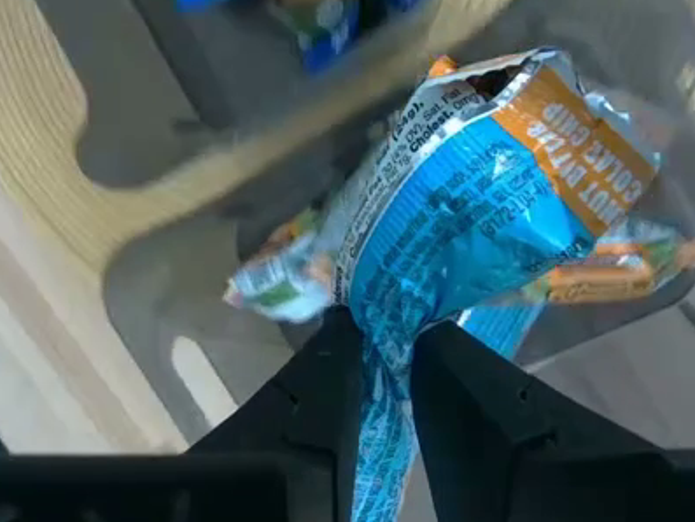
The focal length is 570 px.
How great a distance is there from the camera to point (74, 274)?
30.3 cm

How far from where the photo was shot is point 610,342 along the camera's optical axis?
0.782ft

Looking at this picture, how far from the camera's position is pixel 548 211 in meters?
0.08

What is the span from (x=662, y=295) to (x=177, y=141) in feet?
0.72

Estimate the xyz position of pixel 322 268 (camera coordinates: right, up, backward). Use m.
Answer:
(-0.010, -0.003, -0.222)

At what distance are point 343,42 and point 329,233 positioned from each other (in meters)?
0.07

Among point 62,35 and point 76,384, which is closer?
point 62,35

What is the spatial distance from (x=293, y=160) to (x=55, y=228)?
0.14 meters

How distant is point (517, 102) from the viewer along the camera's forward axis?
0.268 feet

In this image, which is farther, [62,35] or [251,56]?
[62,35]

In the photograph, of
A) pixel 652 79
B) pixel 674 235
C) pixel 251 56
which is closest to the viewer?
pixel 674 235

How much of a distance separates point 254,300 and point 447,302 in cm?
15.8

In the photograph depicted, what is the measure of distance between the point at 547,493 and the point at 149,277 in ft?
0.87

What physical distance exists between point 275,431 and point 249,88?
0.692 ft

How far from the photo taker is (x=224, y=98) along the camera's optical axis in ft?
0.83

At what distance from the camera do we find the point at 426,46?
8.85 inches

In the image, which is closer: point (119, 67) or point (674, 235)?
point (674, 235)

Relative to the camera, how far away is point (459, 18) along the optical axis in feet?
0.72

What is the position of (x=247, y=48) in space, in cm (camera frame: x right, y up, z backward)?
(-4.3, 9.2, -24.3)

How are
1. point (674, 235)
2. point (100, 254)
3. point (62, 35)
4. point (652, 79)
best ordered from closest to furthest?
point (674, 235) → point (652, 79) → point (62, 35) → point (100, 254)

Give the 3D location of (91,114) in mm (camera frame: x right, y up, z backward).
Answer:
(-125, 71, -273)

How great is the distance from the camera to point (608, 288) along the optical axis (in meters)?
0.18

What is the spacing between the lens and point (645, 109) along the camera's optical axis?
8.32 inches
